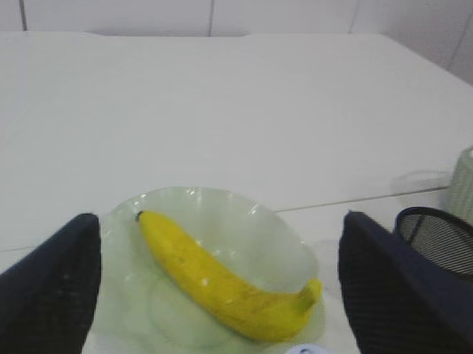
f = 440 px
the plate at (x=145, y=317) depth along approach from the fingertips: 0.21 m
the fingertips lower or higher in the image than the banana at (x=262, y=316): higher
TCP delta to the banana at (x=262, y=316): right 0.04 m, down 0.21 m and forward 0.19 m
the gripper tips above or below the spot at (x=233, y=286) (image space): above
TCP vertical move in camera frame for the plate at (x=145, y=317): down
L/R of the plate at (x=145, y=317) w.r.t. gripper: left
